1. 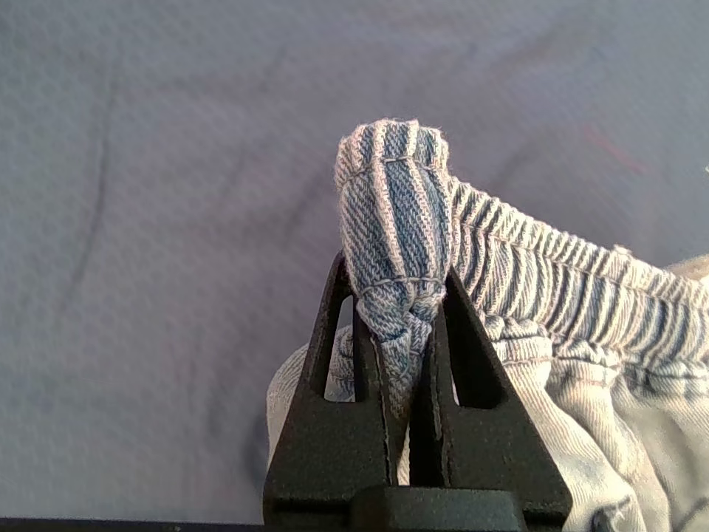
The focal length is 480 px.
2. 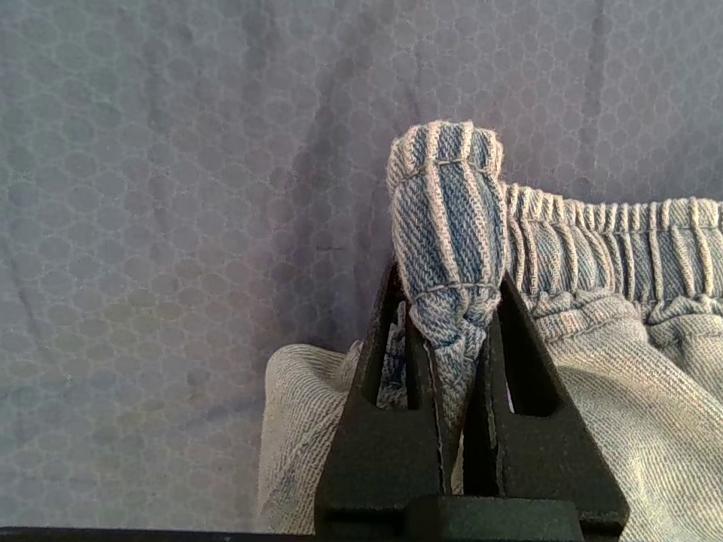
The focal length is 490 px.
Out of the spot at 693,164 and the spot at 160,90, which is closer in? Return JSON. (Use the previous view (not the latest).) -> {"answer": "spot at 160,90"}
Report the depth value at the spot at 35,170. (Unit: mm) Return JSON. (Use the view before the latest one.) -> {"answer_mm": 230}
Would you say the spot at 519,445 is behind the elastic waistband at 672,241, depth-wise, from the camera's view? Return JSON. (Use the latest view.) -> {"answer": false}
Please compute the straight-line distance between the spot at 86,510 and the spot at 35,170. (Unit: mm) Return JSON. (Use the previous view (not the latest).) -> {"answer_mm": 167}
